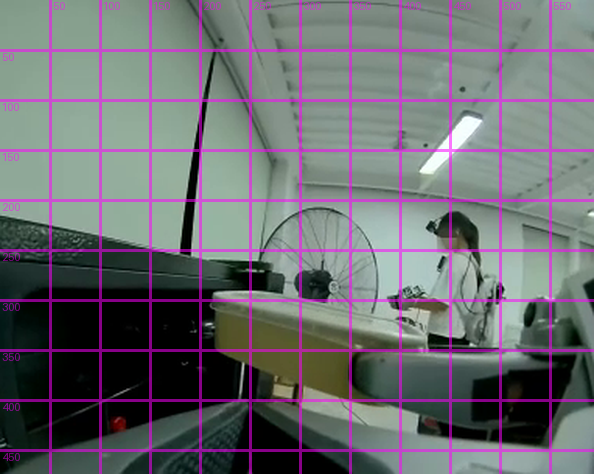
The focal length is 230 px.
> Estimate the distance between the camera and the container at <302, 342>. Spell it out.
one hundred thirty-three millimetres
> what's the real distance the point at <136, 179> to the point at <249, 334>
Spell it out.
nine hundred twenty-four millimetres
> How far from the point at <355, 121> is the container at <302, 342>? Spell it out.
three thousand one hundred twelve millimetres
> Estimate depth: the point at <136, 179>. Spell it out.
seven hundred ninety-one millimetres
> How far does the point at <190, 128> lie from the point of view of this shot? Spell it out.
one thousand one hundred eighty-two millimetres
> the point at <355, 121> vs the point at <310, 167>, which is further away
the point at <310, 167>
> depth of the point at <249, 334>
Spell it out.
one hundred forty-five millimetres
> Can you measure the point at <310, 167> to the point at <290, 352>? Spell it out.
four thousand twenty-one millimetres
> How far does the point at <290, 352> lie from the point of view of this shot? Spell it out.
one hundred thirty-four millimetres
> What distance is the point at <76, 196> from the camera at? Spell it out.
five hundred twenty-five millimetres
